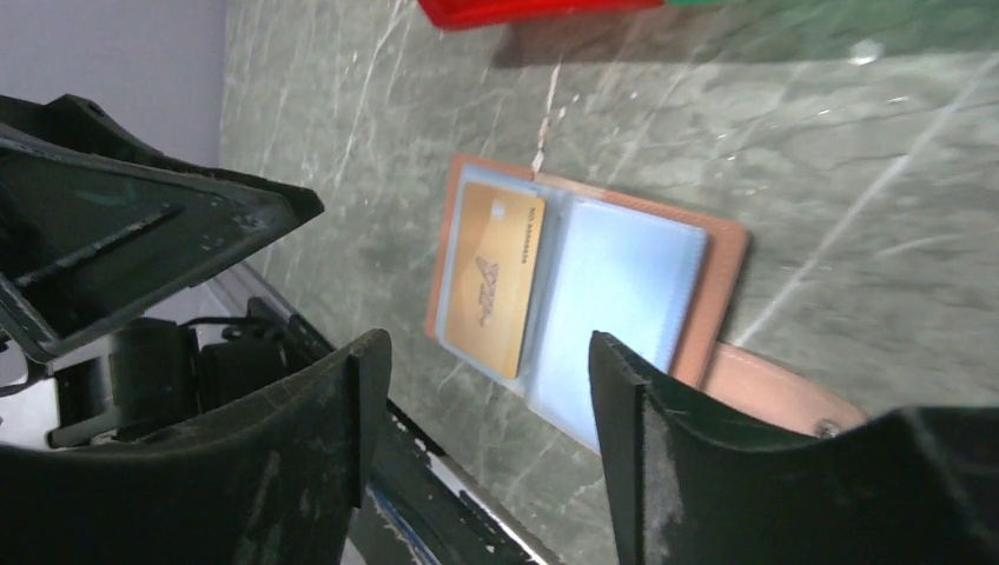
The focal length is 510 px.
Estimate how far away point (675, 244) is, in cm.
17.6
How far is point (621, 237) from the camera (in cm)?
19.3
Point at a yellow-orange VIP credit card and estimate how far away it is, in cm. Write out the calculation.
Position in the image: (501, 214)
Edge pixels: (475, 359), (504, 190)
Size in the image = sqrt((504 - 475)**2 + (359 - 190)**2) = 171 px
Physical size ~ 8.5 cm
Depth = focal length * physical size / size in the image = 510 * 8.5 / 171 = 25.4 cm
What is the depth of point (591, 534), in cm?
22.1
